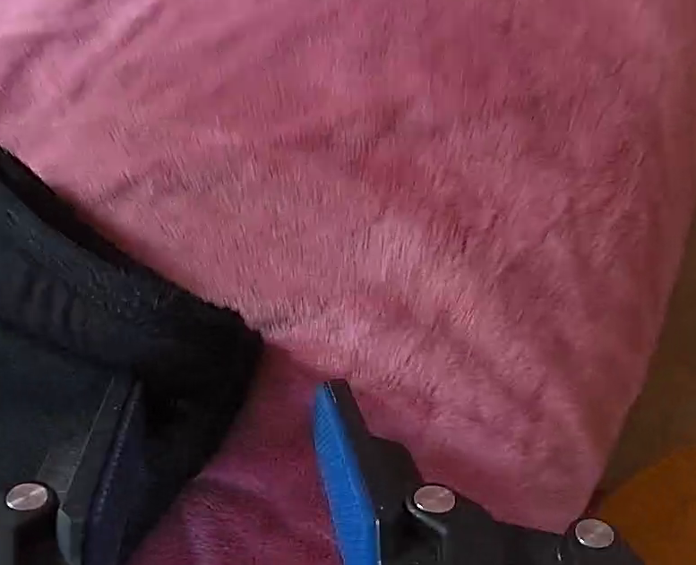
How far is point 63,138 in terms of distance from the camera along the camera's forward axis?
0.629 feet

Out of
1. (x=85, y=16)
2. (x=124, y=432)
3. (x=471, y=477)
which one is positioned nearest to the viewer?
(x=124, y=432)

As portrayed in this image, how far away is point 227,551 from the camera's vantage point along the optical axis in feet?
0.45

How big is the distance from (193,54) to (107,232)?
3.24 inches

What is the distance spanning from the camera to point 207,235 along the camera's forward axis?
173 mm

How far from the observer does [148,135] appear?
18.9cm

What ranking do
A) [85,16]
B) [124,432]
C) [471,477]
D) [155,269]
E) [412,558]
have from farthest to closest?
[85,16] > [155,269] > [471,477] > [124,432] > [412,558]

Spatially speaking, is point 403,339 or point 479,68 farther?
point 479,68

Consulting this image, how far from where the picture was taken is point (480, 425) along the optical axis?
14.8 centimetres

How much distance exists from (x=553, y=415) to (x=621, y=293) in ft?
0.15

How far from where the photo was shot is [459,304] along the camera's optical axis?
160 millimetres

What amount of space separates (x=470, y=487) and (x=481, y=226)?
0.252 feet

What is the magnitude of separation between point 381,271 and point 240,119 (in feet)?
0.25

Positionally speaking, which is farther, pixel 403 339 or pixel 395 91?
pixel 395 91

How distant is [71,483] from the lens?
0.07 m

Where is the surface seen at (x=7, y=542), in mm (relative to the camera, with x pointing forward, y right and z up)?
(59, -44, -37)

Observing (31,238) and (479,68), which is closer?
(31,238)

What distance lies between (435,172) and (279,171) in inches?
2.04

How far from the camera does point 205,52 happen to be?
0.20 m

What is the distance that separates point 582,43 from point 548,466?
0.507 ft

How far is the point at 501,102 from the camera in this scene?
0.18m

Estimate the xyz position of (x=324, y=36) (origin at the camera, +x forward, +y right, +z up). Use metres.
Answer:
(0.198, -0.006, 0.095)

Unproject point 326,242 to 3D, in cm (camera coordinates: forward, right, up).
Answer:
(17.0, -0.7, 1.2)
